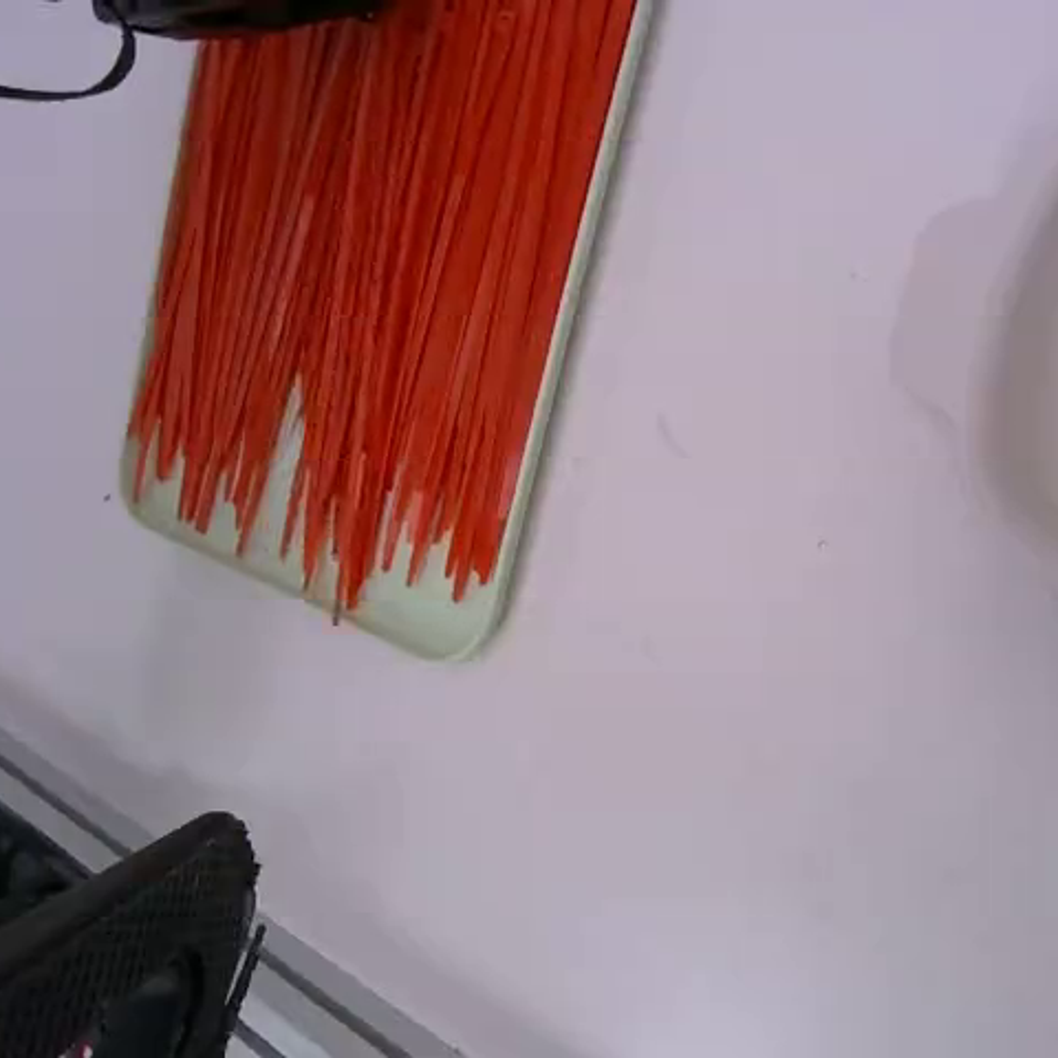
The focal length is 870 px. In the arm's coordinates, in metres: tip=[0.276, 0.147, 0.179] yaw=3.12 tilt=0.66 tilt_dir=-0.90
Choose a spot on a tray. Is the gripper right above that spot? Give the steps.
Tray: at (426, 624)
Going straight down, the gripper lands at: (960, 662)
Offset right in the image ≈ -0.226 m
Offset up in the image ≈ 0.009 m
Image right, in the arm's axes = (cos(yaw), sin(yaw)) = (cos(3.12), sin(3.12)) = (-1.000, 0.022)
Image up, in the arm's axes = (-sin(yaw), cos(yaw)) = (-0.022, -1.000)
Move = offset right * image right + offset up * image up = -0.226 * (-1.000, 0.022) + 0.009 * (-0.022, -1.000) = (0.226, -0.014) m
Goal = tip + move = (0.276, 0.147) + (0.226, -0.014) = (0.502, 0.133) m
Length of the move = sqrt(0.226^2 + (-0.014)^2) = 0.226 m
Lined up (within 0.02 m)? 0.226 >= 0.02, so no
